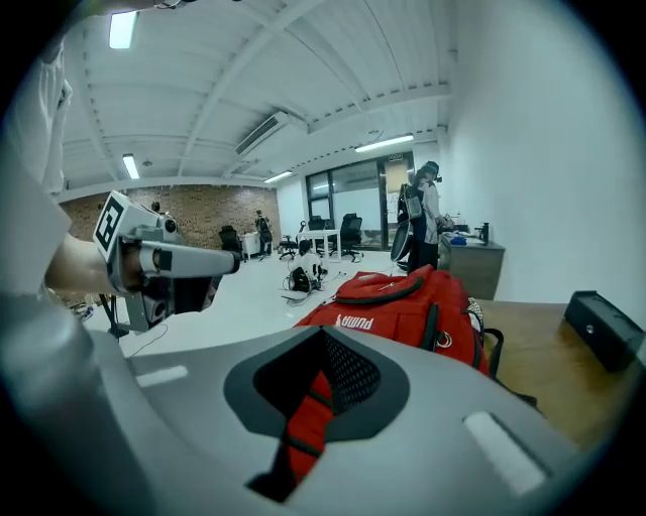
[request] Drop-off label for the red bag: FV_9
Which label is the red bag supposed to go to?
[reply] The red bag should go to FV_9.
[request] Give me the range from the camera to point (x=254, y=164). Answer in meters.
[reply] Estimated at 3.53 metres.
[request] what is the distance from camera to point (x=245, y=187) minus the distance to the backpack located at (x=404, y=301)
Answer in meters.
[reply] Around 4.40 metres deeper.
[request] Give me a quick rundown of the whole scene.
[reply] A grey gripper fills the foreground, with a red bag on a wooden table just past it and a black box off to the right. Behind that is a bright office with a pale floor, office chairs, a brick wall and a person standing near a desk. Another gripper-like device with a black and white marker is on the left.
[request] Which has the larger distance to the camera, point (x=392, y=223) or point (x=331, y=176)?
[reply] Point (x=331, y=176), it's more distant.
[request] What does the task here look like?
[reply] Handling or packing a red bag
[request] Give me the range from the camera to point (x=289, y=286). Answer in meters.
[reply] Point (x=289, y=286) sits about 2.19 metres away.
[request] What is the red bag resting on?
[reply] The red bag is sitting on a wooden tabletop.
